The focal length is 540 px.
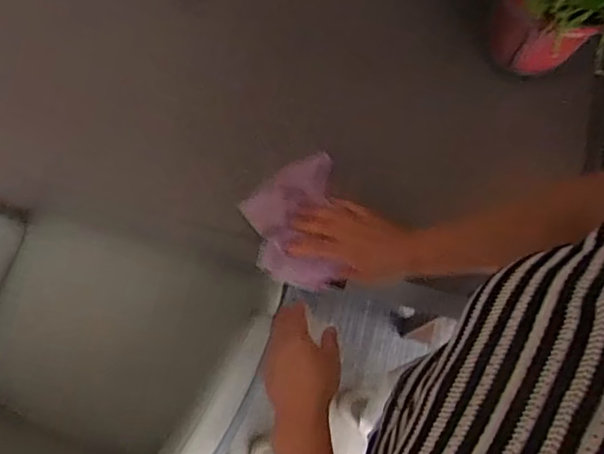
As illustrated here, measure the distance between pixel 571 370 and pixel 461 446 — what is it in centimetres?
6.6

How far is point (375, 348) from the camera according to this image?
1313mm

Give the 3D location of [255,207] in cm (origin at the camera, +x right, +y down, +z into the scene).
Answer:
(-5.7, -2.3, 66.6)

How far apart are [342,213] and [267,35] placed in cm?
33.4

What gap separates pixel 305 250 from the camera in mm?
643

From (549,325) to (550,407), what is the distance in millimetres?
48

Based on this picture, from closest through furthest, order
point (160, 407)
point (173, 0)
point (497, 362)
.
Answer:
point (497, 362), point (173, 0), point (160, 407)

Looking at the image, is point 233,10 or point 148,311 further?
point 148,311

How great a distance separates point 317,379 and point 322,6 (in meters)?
0.550

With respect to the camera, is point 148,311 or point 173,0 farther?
point 148,311

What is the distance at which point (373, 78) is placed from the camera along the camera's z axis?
2.799ft

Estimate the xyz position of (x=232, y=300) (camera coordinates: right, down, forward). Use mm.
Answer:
(-134, 142, 1052)

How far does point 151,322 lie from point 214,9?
22.25 inches

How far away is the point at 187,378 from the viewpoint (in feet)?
3.258

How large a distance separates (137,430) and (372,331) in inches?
24.21

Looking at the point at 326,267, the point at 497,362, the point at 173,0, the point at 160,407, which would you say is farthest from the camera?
the point at 160,407

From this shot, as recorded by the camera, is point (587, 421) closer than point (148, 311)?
Yes

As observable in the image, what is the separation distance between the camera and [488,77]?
2.693 feet

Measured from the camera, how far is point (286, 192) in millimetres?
674

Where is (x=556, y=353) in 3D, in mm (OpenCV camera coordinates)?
(124, 62, 266)

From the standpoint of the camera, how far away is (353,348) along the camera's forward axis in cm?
131.7

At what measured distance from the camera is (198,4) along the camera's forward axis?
79.3 centimetres

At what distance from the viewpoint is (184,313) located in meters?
1.037
